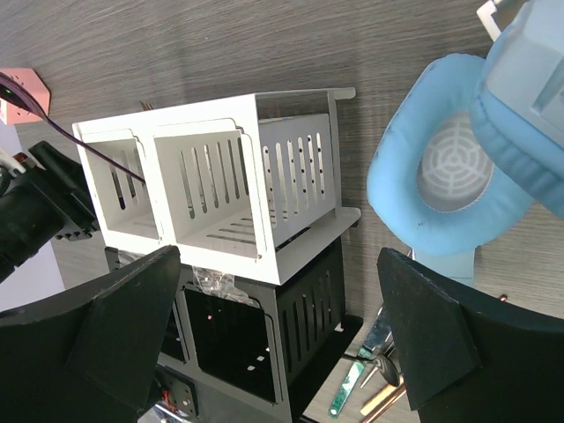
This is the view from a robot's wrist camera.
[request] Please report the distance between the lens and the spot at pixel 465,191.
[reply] Maybe 212mm.
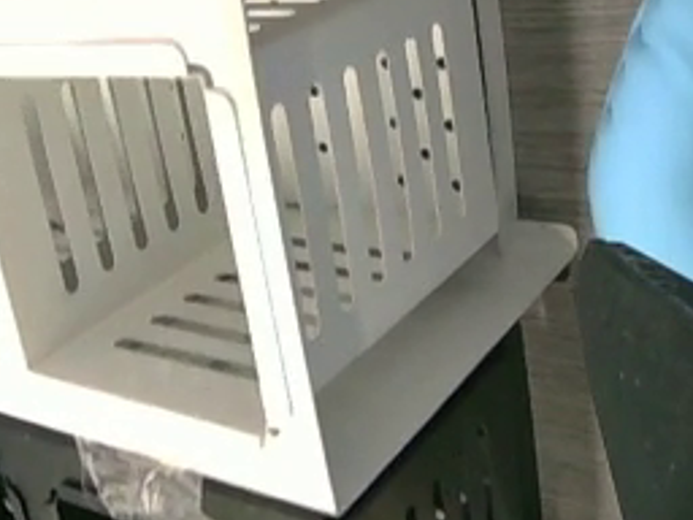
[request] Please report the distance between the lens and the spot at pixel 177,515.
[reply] Maybe 242mm.
